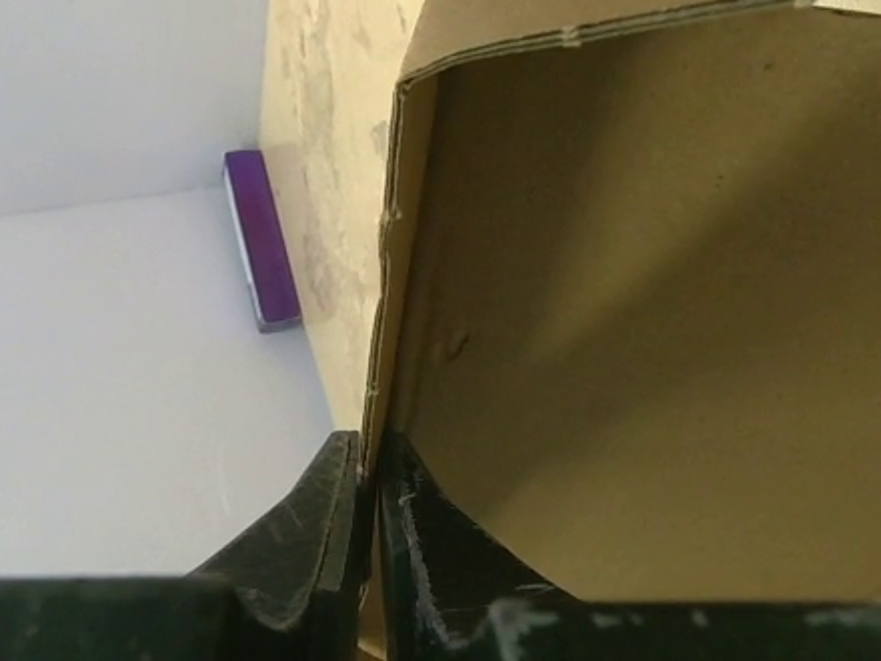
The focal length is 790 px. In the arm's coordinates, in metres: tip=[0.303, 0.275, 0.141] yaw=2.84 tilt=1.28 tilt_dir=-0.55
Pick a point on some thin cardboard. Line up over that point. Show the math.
Thin cardboard: at (689, 323)
Going straight down, the gripper lands at: (703, 379)
Error right in the image ≈ -0.007 m
Error up in the image ≈ 0.010 m
Image right, in the arm's axes = (cos(yaw), sin(yaw)) = (cos(2.84), sin(2.84)) = (-0.955, 0.297)
Image up, in the arm's axes = (-sin(yaw), cos(yaw)) = (-0.297, -0.955)
Move = error right · image right + error up · image up = -0.007 · (-0.955, 0.297) + 0.010 · (-0.297, -0.955) = (0.004, -0.012) m
Target = tip + move = (0.303, 0.275) + (0.004, -0.012) = (0.307, 0.263) m
Distance to move = √(0.004² + (-0.012)²) = 0.013 m
Lined up already (within 0.02 m)? 0.013 < 0.02, so yes
